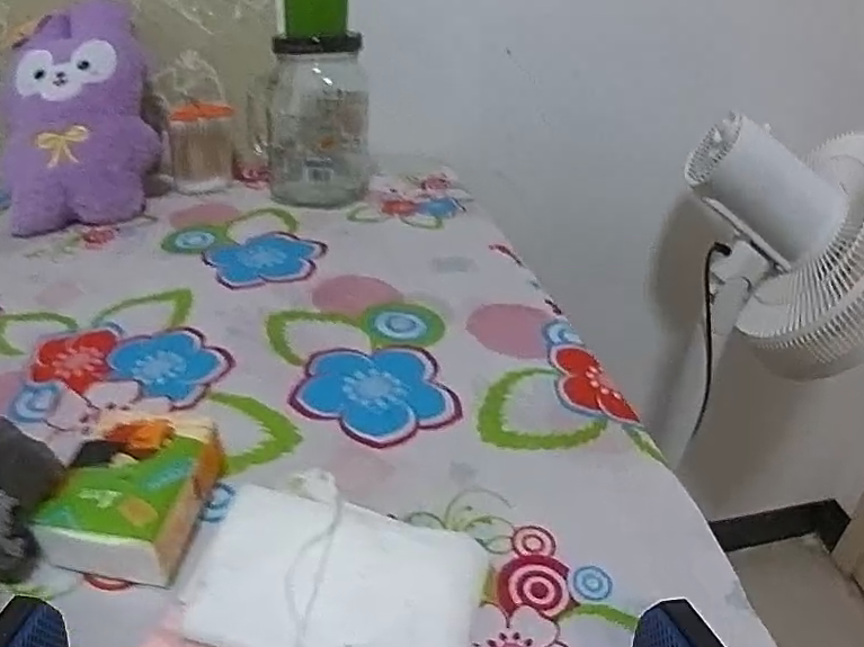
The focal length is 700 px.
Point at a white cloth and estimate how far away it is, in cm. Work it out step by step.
Pixel: (319, 584)
Edges: (209, 542), (469, 630)
Size in the image = √((469 − 209)² + (630 − 542)²) = 274 px
True size ≈ 8.5 cm
Distance from the camera = focal length × true size / size in the image = 700 × 8.5 / 274 = 21.7 cm
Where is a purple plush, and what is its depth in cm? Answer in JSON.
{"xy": [81, 153], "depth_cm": 49.8}
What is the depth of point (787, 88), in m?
0.640
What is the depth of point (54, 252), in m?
0.488
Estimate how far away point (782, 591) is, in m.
1.070
